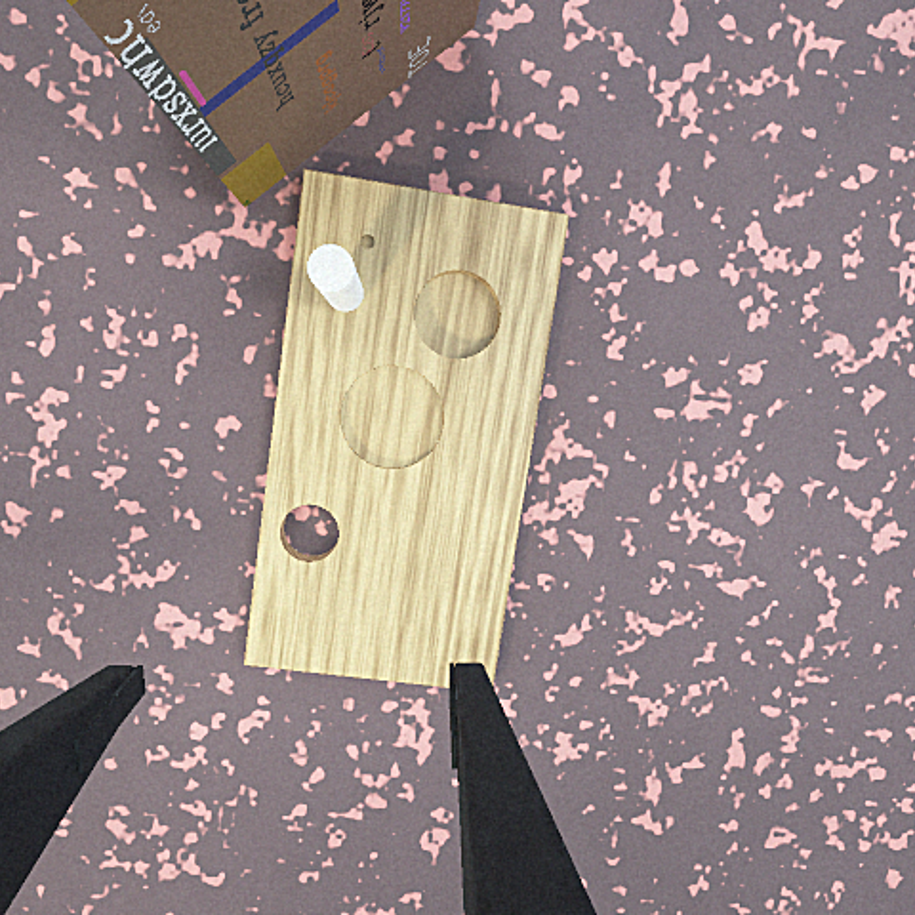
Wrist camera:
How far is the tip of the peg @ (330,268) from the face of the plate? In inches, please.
2

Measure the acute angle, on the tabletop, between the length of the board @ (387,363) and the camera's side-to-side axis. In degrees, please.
81

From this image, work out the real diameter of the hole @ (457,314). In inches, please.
1

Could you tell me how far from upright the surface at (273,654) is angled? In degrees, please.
90

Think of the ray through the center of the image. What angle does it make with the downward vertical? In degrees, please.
8

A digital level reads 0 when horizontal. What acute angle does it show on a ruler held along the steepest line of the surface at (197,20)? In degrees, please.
90

